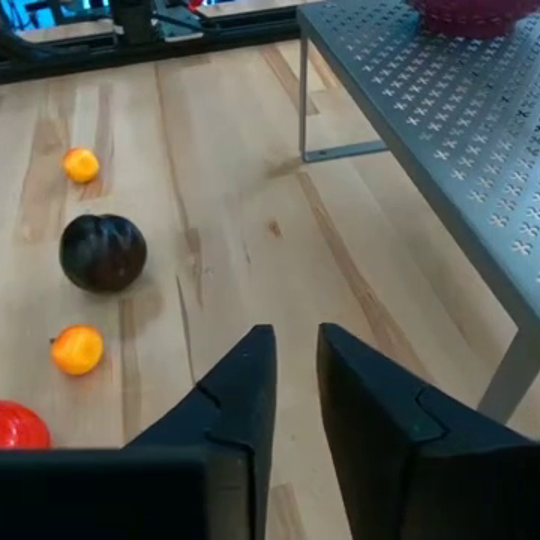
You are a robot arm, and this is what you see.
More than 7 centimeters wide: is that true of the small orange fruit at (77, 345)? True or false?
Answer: false
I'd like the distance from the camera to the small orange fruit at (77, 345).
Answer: 30.2 centimeters
